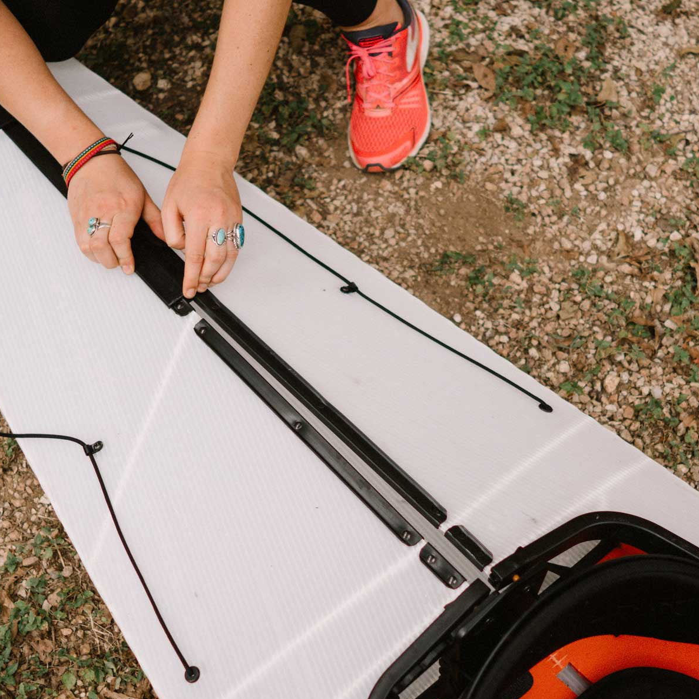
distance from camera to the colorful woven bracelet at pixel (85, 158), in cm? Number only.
68.8
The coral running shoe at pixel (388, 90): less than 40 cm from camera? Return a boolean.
False
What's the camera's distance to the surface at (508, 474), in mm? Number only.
636
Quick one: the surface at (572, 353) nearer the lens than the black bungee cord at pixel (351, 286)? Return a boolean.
False
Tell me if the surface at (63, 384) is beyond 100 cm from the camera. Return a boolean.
False
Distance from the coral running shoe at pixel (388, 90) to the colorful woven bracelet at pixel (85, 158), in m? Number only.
0.423
